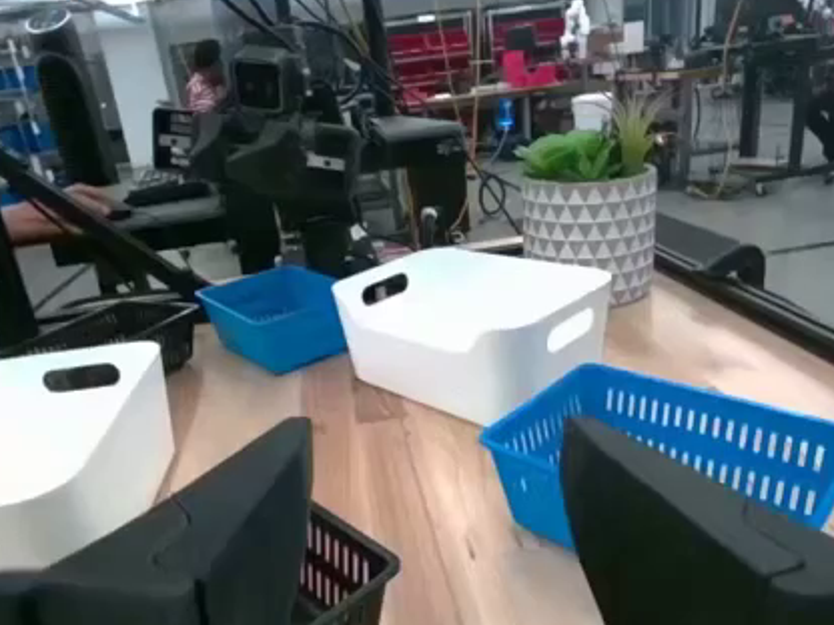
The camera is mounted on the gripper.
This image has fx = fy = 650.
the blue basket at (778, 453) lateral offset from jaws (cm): right 19.8
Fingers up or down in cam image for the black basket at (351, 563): down
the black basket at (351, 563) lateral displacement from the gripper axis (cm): left 2.1
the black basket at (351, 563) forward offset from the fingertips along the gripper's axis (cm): 13.8
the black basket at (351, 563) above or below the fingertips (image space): below
